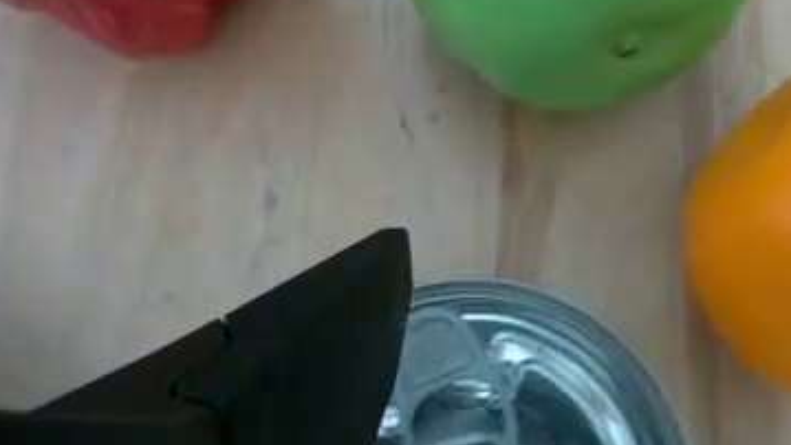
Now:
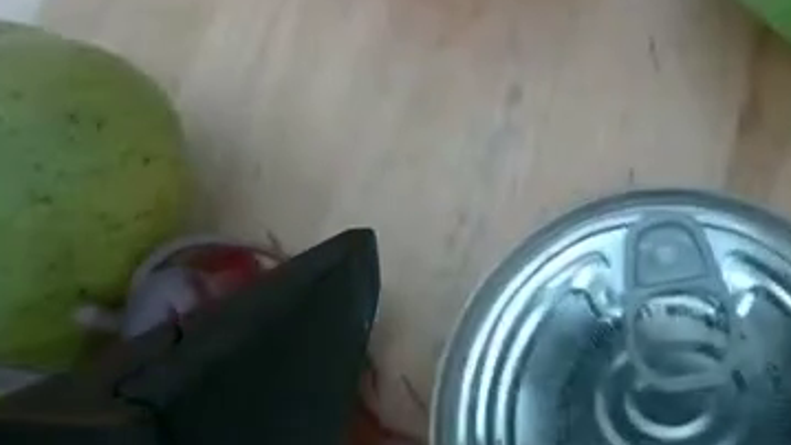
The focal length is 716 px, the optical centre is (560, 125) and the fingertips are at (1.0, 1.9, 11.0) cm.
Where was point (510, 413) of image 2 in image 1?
out of view
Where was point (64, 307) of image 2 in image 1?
out of view
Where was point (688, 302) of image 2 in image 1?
[461, 393]
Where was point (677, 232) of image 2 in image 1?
[439, 326]
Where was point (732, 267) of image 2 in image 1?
[498, 349]
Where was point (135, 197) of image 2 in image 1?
out of view
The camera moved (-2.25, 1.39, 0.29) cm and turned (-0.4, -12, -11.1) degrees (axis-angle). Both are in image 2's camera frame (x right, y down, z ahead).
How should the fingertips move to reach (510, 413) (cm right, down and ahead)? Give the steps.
Same point in image 1: out of view, so can't triangulate
Depth by eye ≈ 12.0 cm
Right of the camera = (x − centre x) × depth ÷ focal length = (510 − 560) × 12.0 ÷ 716 = -0.8 cm
Down from the camera = (y − centre y) × depth ÷ focal length = (413 − 125) × 12.0 ÷ 716 = 4.8 cm
From the fingertips = (right, down, depth) − fingertips = (-0.8, 4.8, 12.0) − (1.0, 1.9, 11.0) = (-1.8, 2.9, 1.0) cm
If I closed now, would that point be between the fingertips? no
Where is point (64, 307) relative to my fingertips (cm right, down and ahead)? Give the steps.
Same point in image 1: out of view, so can't triangulate
Depth by eye ≈ 11.4 cm
Right of the camera = (x − centre x) × depth ÷ focal length = (64 − 560) × 11.4 ÷ 716 = -7.9 cm
Down from the camera = (y − centre y) × depth ÷ focal length = (307 − 125) × 11.4 ÷ 716 = 2.9 cm
From the fingertips = (right, down, depth) − fingertips = (-7.9, 2.9, 11.4) − (1.0, 1.9, 11.0) = (-8.9, 1.0, 0.4) cm
If I closed now, would that point be between the fingertips? no
